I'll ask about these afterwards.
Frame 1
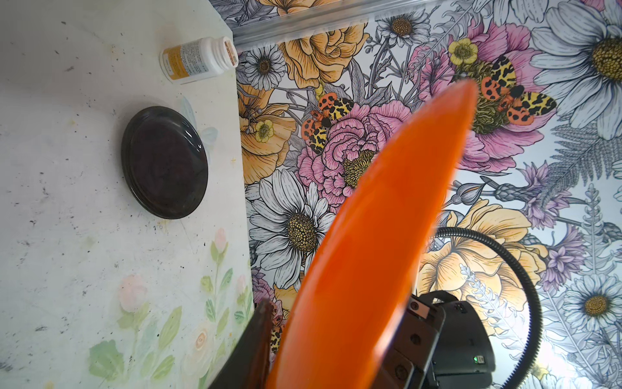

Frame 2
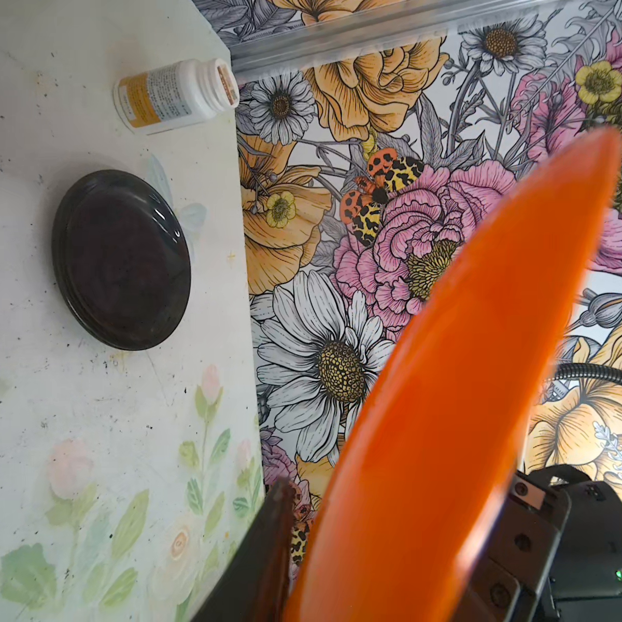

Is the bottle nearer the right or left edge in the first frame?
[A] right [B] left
[B]
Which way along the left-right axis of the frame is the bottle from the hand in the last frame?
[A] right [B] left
[B]
